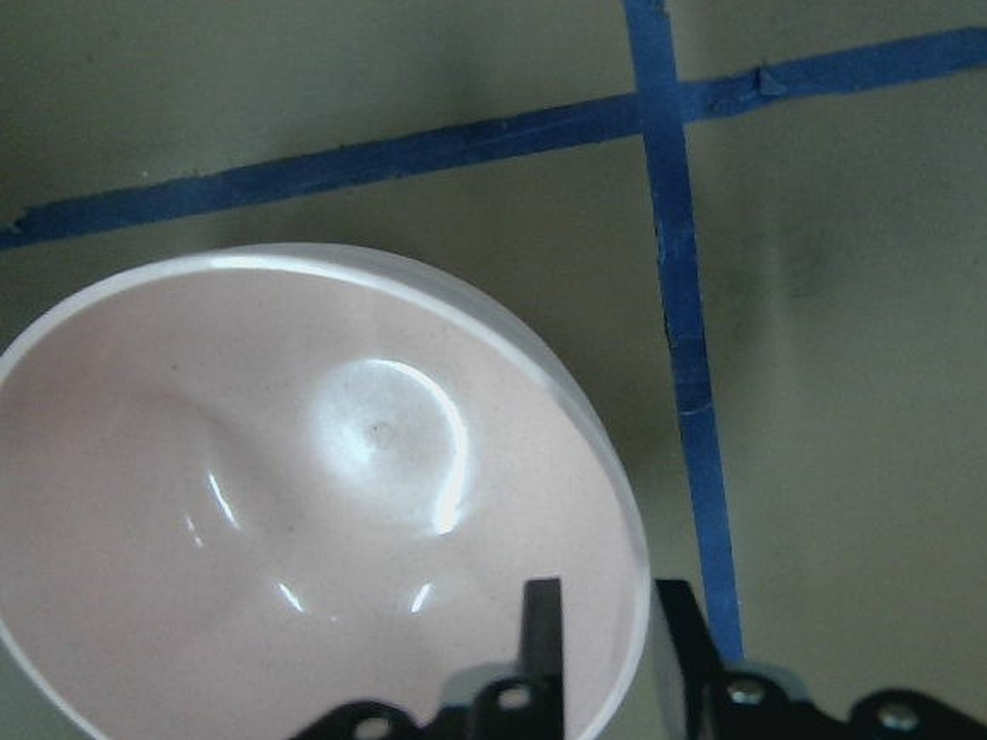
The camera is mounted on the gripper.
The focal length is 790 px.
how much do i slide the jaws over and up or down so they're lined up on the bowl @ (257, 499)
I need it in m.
Left: 0.092 meters, then up: 0.012 meters.
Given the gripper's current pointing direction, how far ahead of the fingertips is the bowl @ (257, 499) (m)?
0.057 meters.
